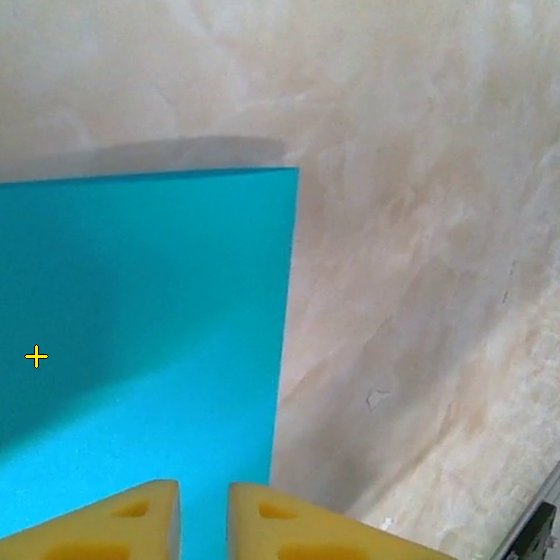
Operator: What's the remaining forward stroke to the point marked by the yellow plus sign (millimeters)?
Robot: Around 16 mm forward.
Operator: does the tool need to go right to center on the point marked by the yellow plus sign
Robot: no
